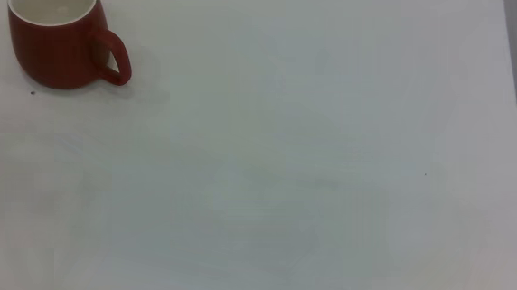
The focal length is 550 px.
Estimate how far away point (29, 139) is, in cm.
54.8
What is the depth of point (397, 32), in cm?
67.0
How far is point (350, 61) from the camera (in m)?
0.64
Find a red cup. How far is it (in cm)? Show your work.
Location: (57, 45)
Opposite edges: (17, 58), (104, 15)
Size in pixels = √((104 − 17)² + (58 − 15)²) = 97 px
Physical size ≈ 9.8 cm
Distance from the camera = focal length × physical size ÷ size in pixels = 550 × 9.8 ÷ 97 = 55.6 cm
